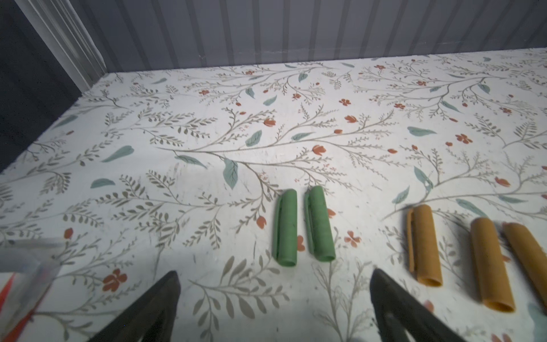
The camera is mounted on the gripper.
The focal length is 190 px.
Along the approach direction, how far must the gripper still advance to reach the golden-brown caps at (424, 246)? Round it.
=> About 0.03 meters.
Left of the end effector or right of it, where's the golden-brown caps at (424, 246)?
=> Right.
